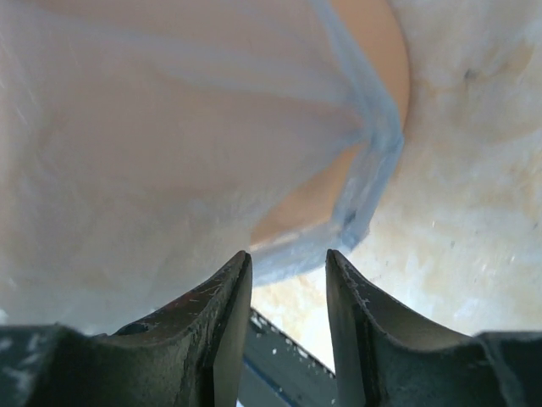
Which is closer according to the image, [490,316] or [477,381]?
[477,381]

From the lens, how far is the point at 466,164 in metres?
0.230

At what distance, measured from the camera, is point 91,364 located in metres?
0.039

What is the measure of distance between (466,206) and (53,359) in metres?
0.249

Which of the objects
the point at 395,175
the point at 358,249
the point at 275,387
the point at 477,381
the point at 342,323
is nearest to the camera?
the point at 477,381

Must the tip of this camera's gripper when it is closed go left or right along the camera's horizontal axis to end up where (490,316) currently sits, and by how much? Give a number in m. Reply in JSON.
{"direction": "right", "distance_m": 0.136}

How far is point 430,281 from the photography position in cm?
25.4

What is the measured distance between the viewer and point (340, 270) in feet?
0.376

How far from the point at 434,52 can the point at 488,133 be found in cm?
6.7

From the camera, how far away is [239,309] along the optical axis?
0.111 m

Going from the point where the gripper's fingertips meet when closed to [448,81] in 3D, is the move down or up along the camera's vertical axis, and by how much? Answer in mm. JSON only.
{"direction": "up", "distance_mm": 102}

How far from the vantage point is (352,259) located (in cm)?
30.1

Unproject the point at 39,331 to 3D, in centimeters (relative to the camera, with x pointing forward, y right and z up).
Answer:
(3.5, -2.1, -1.2)

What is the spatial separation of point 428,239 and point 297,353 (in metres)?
0.180

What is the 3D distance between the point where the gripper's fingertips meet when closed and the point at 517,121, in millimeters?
167

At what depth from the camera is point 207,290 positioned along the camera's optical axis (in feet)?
0.327

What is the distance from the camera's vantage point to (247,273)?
0.423 ft

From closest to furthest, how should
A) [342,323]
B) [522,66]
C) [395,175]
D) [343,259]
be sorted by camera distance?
[342,323] → [343,259] → [522,66] → [395,175]

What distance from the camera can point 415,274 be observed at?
10.31 inches

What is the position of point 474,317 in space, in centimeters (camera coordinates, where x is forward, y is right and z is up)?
(23.4, 13.7, -7.7)

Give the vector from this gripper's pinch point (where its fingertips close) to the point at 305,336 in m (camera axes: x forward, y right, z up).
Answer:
(0.199, 0.026, -0.105)

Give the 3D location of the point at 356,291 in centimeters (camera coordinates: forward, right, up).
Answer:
(9.7, 2.3, -2.3)

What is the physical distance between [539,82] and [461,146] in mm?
55

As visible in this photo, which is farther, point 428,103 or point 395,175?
point 395,175

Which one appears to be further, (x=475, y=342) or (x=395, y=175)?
(x=395, y=175)

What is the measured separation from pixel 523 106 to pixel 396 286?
0.490 ft

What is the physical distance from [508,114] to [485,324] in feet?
0.442
